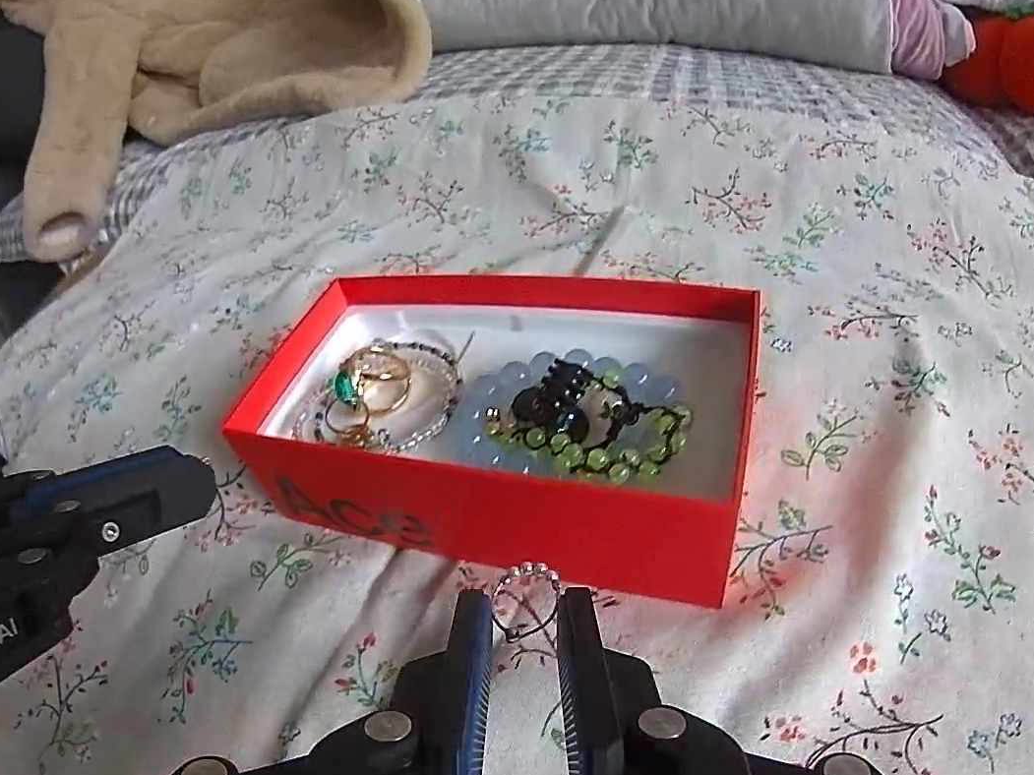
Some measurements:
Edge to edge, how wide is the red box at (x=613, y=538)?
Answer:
10.9 centimetres
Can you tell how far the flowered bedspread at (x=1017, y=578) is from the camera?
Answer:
16.3 centimetres
